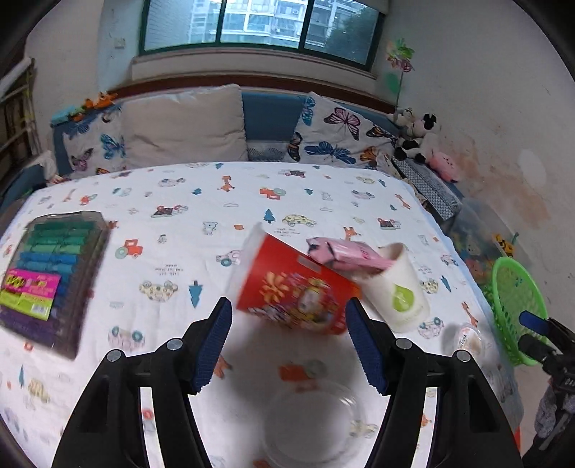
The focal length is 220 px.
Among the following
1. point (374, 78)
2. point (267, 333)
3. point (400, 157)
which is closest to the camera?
point (267, 333)

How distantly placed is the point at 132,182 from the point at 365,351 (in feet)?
1.50

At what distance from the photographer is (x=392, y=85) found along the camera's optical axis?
1.16 m

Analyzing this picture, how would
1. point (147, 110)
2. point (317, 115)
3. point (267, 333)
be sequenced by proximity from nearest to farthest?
point (267, 333), point (147, 110), point (317, 115)

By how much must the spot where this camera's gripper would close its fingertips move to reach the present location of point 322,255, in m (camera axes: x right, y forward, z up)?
(0.031, 0.059, 0.026)

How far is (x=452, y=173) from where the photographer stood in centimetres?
93.5

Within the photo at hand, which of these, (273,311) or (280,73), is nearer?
(273,311)

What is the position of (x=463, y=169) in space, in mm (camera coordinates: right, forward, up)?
(1011, 906, 434)

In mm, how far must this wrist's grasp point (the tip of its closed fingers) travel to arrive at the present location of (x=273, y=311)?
55

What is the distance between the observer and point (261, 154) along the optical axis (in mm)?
1089

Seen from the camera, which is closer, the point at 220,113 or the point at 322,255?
the point at 322,255

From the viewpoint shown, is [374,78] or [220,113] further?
[374,78]

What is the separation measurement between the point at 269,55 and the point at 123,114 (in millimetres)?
1179

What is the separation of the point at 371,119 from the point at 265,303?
52.53 inches

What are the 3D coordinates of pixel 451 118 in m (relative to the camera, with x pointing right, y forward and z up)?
(0.996, 0.887, 0.761)

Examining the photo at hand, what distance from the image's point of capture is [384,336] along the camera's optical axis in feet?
0.25

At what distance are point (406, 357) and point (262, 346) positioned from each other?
0.16 metres

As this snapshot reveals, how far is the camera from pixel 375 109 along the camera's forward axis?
1297 mm

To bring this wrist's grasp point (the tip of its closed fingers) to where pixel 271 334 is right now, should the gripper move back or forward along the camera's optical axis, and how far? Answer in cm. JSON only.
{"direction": "forward", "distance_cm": 8.0}

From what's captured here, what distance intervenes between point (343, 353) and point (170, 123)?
1.02m

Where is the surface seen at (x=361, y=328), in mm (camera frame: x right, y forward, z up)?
(32, 88, -36)

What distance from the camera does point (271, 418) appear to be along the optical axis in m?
0.15

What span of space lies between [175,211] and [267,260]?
213 millimetres

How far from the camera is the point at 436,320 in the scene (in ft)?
0.81

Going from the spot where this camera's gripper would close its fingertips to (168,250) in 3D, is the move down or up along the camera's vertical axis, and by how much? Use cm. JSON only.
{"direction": "up", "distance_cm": 2.8}

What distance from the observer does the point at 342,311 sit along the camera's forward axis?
7.25 inches

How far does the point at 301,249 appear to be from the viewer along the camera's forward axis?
29.6 centimetres
